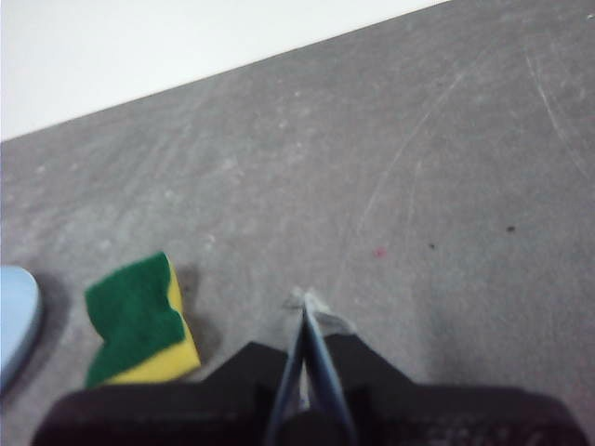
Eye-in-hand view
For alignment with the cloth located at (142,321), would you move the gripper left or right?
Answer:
Left, no doubt.
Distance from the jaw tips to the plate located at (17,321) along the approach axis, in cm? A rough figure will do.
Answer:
That'd be 19 centimeters.
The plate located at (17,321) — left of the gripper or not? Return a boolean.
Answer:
True
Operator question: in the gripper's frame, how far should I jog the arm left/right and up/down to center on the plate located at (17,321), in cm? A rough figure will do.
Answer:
Shift 25 centimeters left and 14 centimeters down.
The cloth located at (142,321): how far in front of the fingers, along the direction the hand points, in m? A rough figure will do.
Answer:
0.12 meters forward.
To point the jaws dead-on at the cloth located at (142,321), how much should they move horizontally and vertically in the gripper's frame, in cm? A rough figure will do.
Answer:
Go 11 centimeters left and 9 centimeters down.
